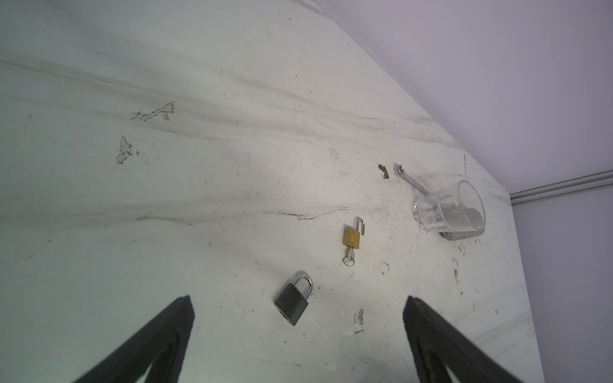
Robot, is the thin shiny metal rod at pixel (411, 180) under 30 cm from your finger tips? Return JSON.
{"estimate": false}
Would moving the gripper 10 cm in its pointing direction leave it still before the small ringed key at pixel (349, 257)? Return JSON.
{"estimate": true}
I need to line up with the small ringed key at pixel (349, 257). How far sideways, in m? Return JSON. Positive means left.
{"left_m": -0.073}
